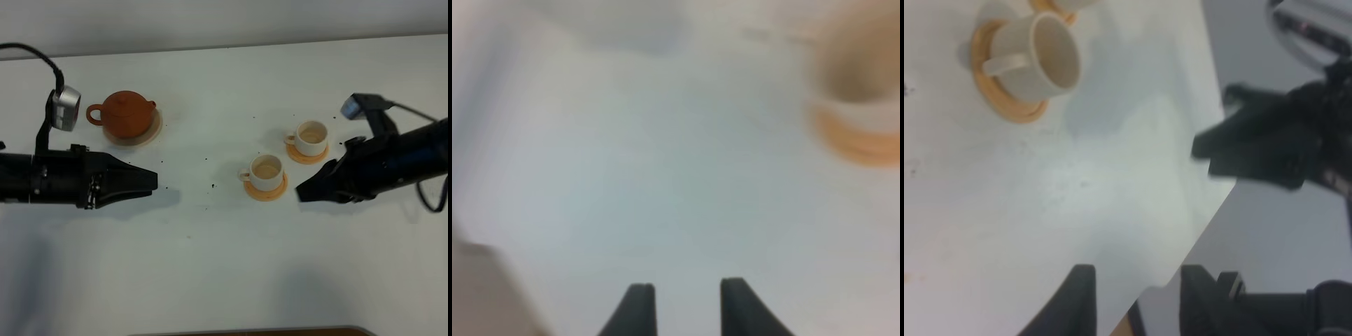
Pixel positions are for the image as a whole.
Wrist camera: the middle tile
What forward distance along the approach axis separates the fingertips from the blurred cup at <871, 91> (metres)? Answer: 0.141m
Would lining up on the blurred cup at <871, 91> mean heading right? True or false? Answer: True
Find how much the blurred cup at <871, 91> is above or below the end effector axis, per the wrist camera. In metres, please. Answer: 0.028m up
